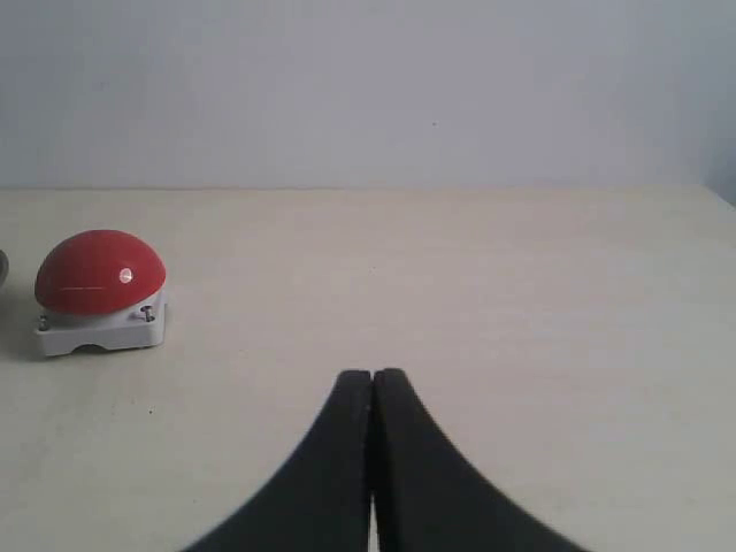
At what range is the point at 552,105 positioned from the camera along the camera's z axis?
645mm

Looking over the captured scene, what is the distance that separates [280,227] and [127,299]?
0.721ft

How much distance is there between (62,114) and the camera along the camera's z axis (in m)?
0.626

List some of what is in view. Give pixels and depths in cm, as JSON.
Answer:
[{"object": "red button", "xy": [100, 273], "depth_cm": 39.1}]

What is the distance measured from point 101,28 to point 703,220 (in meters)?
0.673

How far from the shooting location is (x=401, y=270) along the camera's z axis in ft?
1.733

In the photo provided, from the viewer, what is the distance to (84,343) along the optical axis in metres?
0.409

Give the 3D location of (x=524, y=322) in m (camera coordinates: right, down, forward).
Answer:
(0.129, 0.055, 0.464)

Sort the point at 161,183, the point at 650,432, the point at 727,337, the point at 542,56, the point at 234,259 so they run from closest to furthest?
the point at 650,432 → the point at 727,337 → the point at 234,259 → the point at 542,56 → the point at 161,183

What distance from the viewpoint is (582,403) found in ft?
1.264

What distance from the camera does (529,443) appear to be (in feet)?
1.163

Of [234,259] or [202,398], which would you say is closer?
[202,398]

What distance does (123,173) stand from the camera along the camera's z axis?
2.184ft

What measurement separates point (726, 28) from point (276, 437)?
2.026ft

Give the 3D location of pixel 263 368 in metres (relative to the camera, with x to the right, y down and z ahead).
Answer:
(-0.074, 0.082, 0.407)

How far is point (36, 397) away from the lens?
37.8cm

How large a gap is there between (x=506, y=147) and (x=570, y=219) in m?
0.113

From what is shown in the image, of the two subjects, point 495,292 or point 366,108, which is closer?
point 495,292
